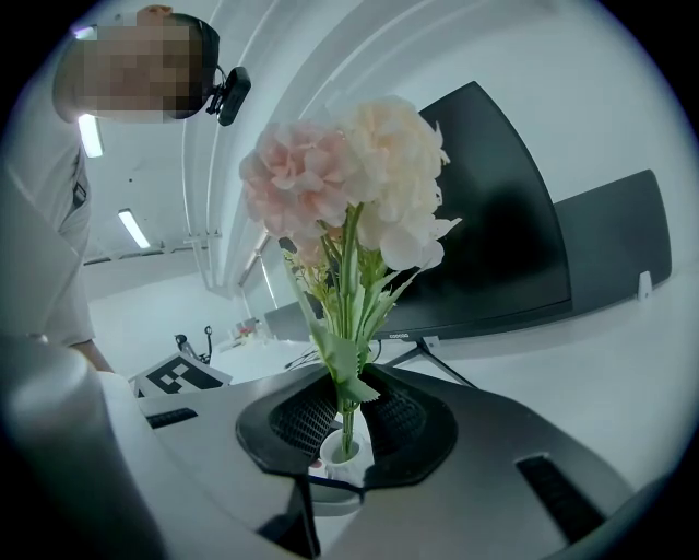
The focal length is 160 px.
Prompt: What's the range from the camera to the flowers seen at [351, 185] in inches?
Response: 2.6

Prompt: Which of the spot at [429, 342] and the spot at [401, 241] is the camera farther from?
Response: spot at [429, 342]

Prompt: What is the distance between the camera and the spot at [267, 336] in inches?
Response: 49.1

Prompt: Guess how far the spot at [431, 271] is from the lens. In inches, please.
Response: 10.1

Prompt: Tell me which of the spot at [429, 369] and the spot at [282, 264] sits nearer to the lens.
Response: spot at [429, 369]

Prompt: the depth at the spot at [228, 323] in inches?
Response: 106.1

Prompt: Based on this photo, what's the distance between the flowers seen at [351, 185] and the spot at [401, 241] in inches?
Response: 1.4

